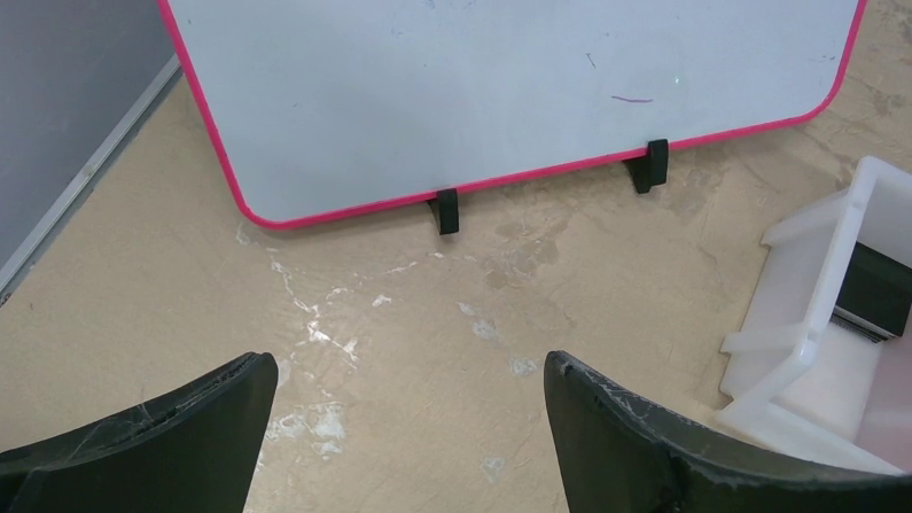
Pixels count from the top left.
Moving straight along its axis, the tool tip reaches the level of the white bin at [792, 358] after 7 centimeters.
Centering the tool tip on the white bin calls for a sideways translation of 21 centimeters right.
